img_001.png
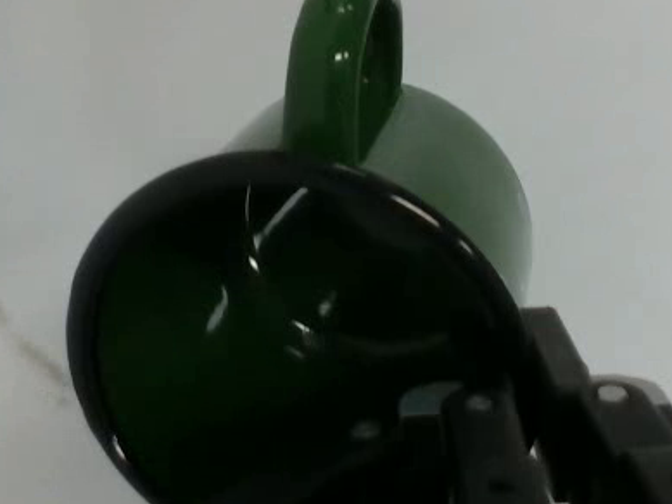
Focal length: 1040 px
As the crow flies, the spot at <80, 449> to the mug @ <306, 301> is 0.127 metres.
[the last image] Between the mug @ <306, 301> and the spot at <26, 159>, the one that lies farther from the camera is the spot at <26, 159>.
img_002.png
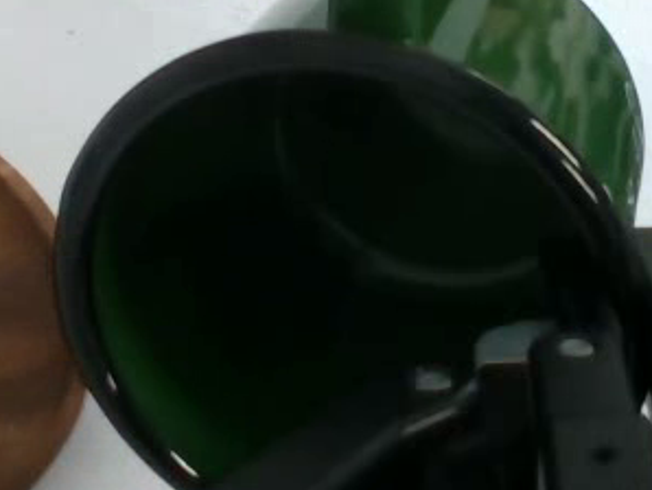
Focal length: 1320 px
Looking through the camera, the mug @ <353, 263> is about 0.245 metres away.
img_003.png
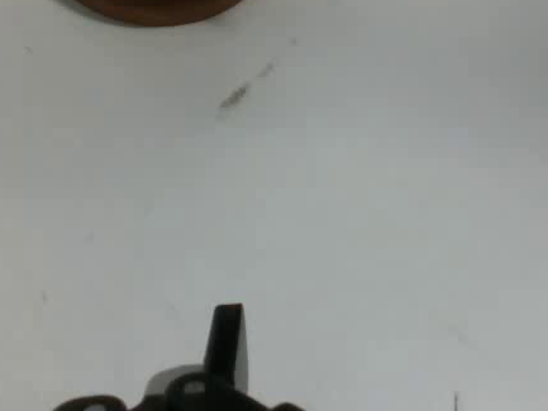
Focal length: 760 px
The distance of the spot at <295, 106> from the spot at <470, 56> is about 0.109 metres.
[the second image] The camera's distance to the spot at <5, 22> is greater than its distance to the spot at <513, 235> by 0.166 metres.
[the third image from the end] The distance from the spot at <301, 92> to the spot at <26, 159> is 0.192 metres.
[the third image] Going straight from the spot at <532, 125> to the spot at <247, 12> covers 0.172 metres.
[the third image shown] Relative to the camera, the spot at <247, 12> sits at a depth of 0.441 metres.
